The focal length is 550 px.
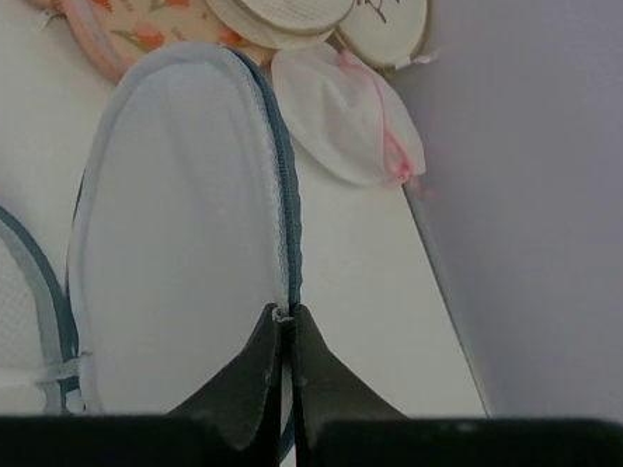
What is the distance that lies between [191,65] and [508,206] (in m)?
0.469

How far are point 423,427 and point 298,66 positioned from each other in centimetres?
46.0

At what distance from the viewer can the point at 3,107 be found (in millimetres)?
359

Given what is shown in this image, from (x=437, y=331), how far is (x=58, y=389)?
1.143ft

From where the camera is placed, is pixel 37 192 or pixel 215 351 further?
pixel 37 192

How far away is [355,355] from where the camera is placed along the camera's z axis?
454 millimetres

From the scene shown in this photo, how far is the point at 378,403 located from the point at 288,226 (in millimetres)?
67

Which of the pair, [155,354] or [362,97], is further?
[362,97]

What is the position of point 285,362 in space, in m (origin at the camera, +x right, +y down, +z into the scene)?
(-0.005, 0.027, 0.114)

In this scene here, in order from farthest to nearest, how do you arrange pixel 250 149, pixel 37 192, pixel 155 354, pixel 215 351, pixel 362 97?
pixel 362 97 > pixel 37 192 > pixel 155 354 > pixel 215 351 > pixel 250 149

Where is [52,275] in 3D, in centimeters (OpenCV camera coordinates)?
(-14.9, 2.4, 30.9)

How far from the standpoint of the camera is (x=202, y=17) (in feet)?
1.525

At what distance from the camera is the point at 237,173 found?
0.162m

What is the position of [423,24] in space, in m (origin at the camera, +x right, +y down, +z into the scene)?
(0.127, -0.239, 0.636)

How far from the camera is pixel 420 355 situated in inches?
19.66

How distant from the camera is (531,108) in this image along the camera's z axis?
0.555 m

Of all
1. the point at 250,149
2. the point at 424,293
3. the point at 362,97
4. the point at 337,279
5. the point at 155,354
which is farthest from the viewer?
the point at 424,293

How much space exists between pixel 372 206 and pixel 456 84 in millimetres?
190

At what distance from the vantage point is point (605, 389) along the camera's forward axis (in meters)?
0.508

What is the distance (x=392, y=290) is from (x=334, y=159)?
0.435ft

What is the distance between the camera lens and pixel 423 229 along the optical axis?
59.5 cm

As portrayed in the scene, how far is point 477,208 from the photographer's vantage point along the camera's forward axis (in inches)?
23.73

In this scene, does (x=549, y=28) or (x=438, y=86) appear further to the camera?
(x=438, y=86)
